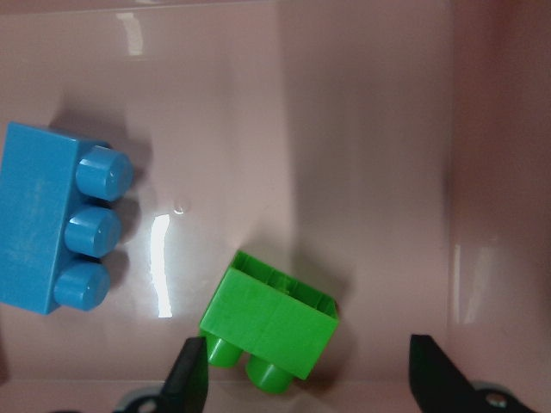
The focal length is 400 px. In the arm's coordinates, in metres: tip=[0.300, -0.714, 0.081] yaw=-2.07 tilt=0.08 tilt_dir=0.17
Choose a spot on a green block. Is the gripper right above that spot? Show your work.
Green block: at (263, 313)
Where the gripper would land: (305, 315)
Gap right in the picture ≈ -0.022 m
Gap up in the picture ≈ 0.001 m
Picture right, in the arm's axes = (cos(yaw), sin(yaw)) = (cos(-2.07), sin(-2.07)) = (-0.479, -0.878)
Picture up, in the arm's axes = (-sin(yaw), cos(yaw)) = (0.878, -0.479)
Move = gap right · picture right + gap up · picture up = -0.022 · (-0.479, -0.878) + 0.001 · (0.878, -0.479) = (0.011, 0.019) m
New position = tip + move = (0.300, -0.714) + (0.011, 0.019) = (0.311, -0.695) m
Distance to move = √(0.011² + 0.019²) = 0.022 m
Lined up (within 0.02 m)? 0.022 ≥ 0.02, so no
